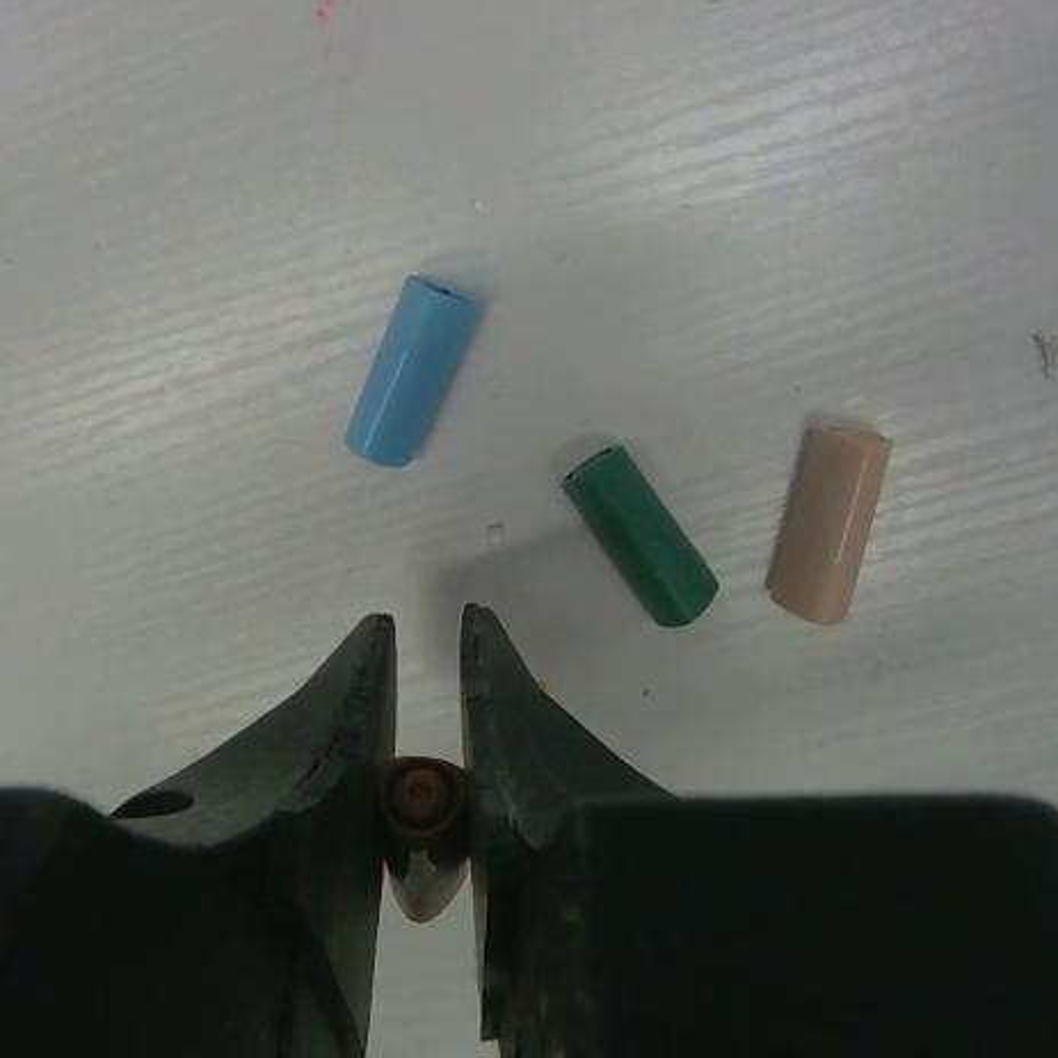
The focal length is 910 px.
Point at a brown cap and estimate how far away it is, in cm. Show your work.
Pixel: (839, 474)
Opposite edges: (803, 617), (851, 431)
Apparent size = √((851 − 803)² + (617 − 431)²) = 192 px
True size ≈ 3.1 cm
Distance from the camera = focal length × true size / apparent size = 910 × 3.1 / 192 = 14.7 cm
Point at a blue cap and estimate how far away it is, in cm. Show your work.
Pixel: (435, 321)
Opposite edges: (378, 465), (447, 288)
Apparent size = √((447 − 378)² + (465 − 288)²) = 190 px
True size ≈ 3.1 cm
Distance from the camera = focal length × true size / apparent size = 910 × 3.1 / 190 = 14.8 cm
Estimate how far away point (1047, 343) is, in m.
0.137
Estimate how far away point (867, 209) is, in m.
0.136
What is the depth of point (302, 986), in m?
0.067
